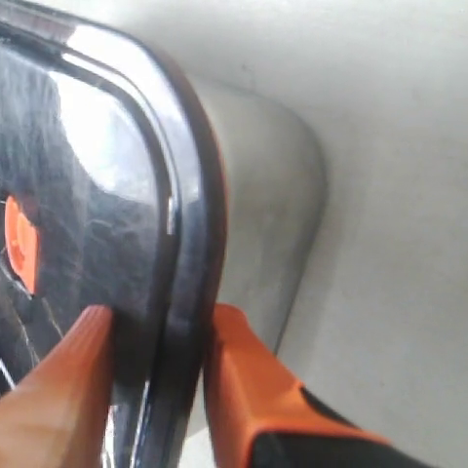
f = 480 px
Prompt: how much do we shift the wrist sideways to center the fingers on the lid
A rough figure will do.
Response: Left 8 millimeters.

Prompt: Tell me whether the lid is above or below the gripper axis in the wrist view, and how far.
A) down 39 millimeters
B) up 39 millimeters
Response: B

